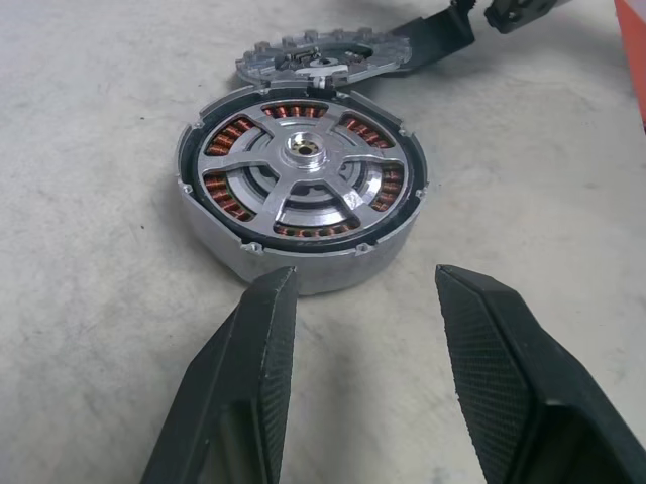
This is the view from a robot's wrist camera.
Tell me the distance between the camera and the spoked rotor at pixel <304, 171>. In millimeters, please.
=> 128
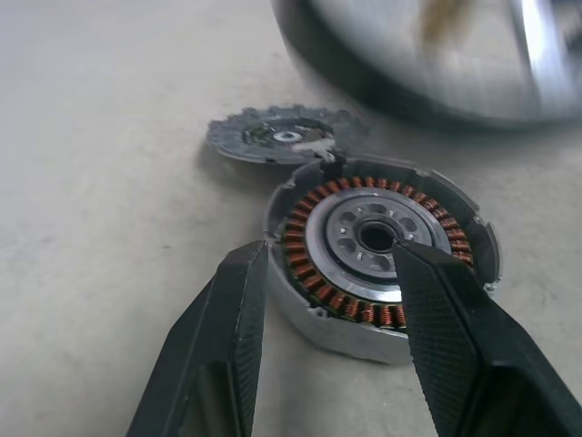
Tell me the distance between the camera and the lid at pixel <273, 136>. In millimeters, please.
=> 190
